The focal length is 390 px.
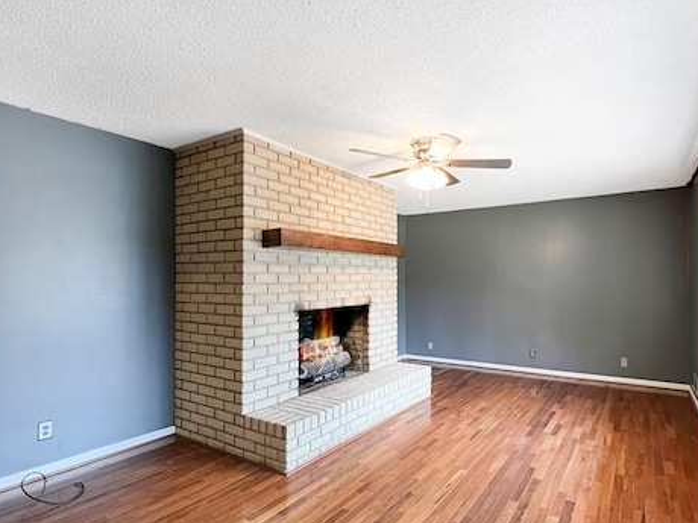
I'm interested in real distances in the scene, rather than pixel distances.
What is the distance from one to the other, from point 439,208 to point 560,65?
13.4ft

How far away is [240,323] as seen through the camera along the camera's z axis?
121 inches

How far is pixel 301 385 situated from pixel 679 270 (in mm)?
4609

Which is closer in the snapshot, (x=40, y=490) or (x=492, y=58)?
(x=492, y=58)

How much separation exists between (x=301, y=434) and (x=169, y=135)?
2.54 meters

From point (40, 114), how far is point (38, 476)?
2467 millimetres

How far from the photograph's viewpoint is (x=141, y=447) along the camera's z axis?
129 inches

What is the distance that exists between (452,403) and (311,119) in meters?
3.15

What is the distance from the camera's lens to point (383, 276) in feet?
14.9

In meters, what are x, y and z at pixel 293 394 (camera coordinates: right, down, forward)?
(-0.45, 1.18, 3.40)

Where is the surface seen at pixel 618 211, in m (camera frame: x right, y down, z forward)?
(3.52, -0.64, 4.69)

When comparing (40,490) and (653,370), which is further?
(653,370)

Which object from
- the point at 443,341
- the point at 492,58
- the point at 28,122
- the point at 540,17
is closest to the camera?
the point at 540,17

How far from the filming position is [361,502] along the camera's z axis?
2.28 metres

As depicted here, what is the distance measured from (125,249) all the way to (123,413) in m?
1.31

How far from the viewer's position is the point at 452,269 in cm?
614

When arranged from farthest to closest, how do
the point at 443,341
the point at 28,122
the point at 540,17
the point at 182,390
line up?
the point at 443,341
the point at 182,390
the point at 28,122
the point at 540,17

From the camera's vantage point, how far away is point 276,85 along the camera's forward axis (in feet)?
7.93

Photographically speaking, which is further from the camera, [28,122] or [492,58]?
[28,122]

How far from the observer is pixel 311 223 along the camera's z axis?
3.69 metres

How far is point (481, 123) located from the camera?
107 inches

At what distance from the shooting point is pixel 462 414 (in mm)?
3707

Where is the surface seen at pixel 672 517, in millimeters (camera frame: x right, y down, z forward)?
(1824, 1445, 1872)
